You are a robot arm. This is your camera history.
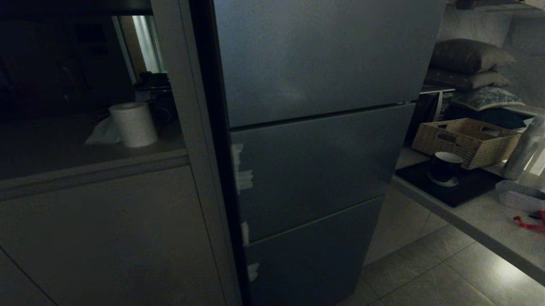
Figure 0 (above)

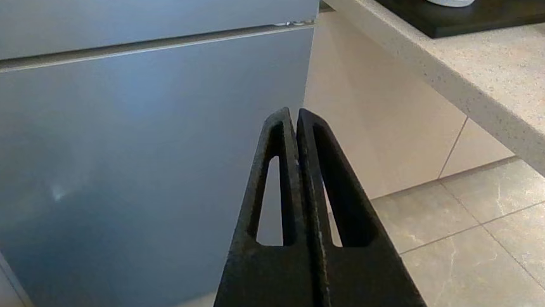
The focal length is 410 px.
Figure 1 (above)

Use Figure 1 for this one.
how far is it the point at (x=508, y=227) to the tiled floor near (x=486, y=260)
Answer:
0.6 ft
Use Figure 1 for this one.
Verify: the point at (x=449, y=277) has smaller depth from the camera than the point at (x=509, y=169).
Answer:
Yes
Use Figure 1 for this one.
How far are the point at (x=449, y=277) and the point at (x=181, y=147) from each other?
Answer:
3.0 ft
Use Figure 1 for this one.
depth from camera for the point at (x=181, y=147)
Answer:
2.3 ft
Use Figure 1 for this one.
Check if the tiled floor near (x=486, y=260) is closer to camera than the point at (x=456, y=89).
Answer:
No
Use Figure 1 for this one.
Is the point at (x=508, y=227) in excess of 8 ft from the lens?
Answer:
No
